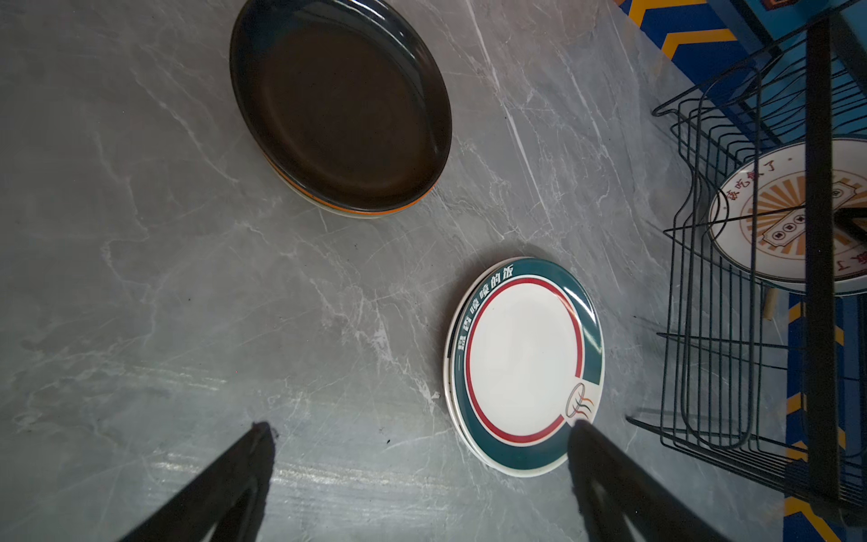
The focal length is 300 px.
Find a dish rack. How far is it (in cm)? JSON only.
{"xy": [724, 130], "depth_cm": 51.2}
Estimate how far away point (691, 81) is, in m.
0.480
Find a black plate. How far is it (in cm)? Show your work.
Pixel: (341, 96)
Edges: (239, 107), (449, 107)
Span in pixels = 449 - 239 = 210 px
True span ~ 15.0 cm
Depth = focal length * true span / span in pixels = 300 * 15.0 / 210 = 21.4 cm
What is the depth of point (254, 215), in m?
0.214
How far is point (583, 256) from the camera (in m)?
0.350
